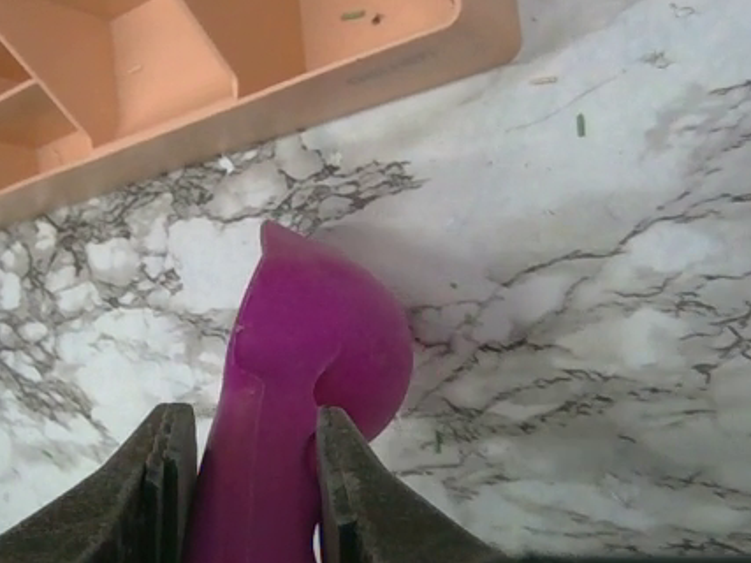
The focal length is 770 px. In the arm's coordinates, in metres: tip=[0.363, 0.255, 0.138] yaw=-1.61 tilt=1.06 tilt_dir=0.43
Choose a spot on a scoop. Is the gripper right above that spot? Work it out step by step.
Scoop: pixel (320, 340)
Going straight down, the gripper lands at: (258, 425)
Error right in the picture ≈ -0.012 m, ignoring height (the point only appears right of the landing spot because of the viewpoint)
Error up in the picture ≈ 0.017 m
Picture right, in the arm's axes = (cos(yaw), sin(yaw)) = (cos(-1.61), sin(-1.61)) = (-0.039, -0.999)
Picture up, in the arm's axes = (-sin(yaw), cos(yaw)) = (0.999, -0.039)
Move = error right × picture right + error up × picture up = -0.012 × (-0.039, -0.999) + 0.017 × (0.999, -0.039) = (0.017, 0.011) m
New position = tip + move = (0.363, 0.255) + (0.017, 0.011) = (0.380, 0.266) m
Distance to move = √(0.017² + 0.011²) = 0.02025 m
Lined up (within 0.02 m)? 0.02025 ≥ 0.02, so no
